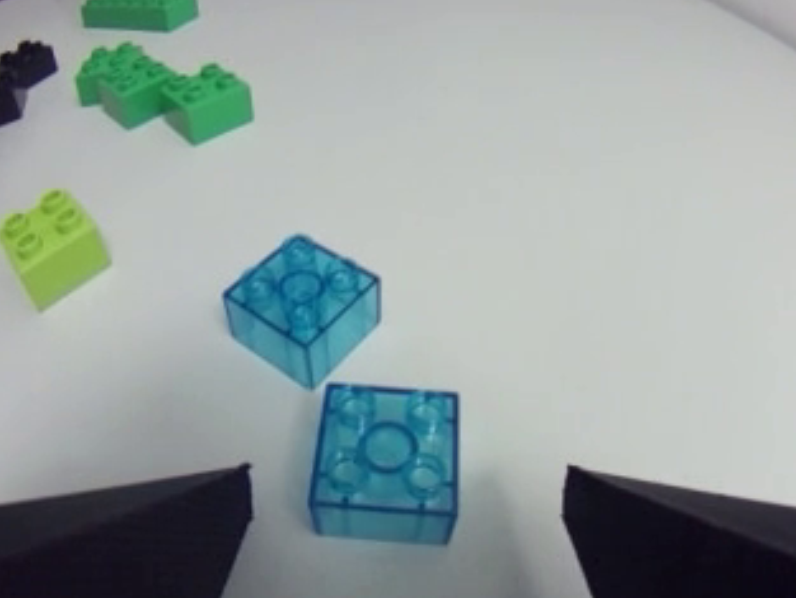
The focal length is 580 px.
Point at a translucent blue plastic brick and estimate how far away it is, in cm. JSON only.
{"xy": [382, 492], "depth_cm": 11.8}
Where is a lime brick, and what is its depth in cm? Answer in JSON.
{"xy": [49, 237], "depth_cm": 16.3}
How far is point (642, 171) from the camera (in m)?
0.238
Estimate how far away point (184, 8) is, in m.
0.325
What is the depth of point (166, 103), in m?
0.230
